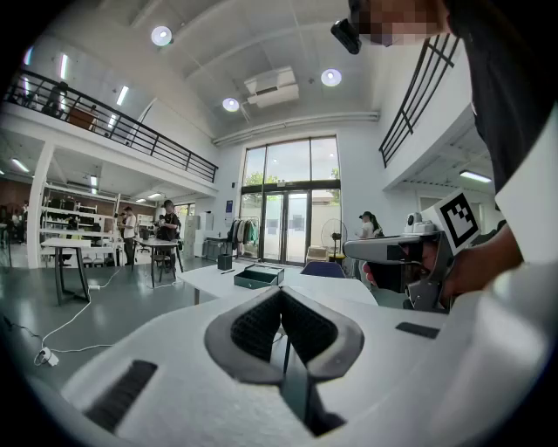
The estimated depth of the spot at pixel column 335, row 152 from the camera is 13.5 feet.
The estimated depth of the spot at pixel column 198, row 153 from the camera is 14.3 feet.
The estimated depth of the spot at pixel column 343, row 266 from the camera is 10.8 feet.
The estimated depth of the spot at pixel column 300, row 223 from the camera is 14.1 feet.
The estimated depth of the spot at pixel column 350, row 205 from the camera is 11.8 feet.
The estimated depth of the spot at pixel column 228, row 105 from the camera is 10.9 feet.
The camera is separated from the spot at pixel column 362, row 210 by 11.4 feet.
